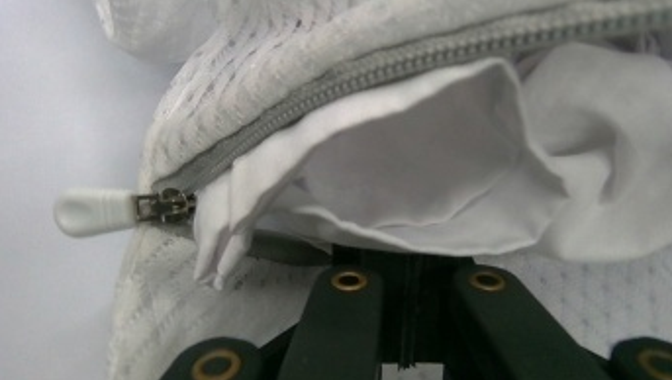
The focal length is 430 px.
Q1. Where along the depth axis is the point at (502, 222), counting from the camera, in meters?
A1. Its depth is about 0.079m.

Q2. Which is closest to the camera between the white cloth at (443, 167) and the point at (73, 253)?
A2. The closer one is the white cloth at (443, 167).

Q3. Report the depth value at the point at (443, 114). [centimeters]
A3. It's roughly 7.1cm from the lens.

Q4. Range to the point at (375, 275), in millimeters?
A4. Somewhere near 74mm.

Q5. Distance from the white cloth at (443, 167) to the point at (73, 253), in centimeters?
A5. They're about 10.9cm apart.

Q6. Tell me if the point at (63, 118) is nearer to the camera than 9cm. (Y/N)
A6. N.

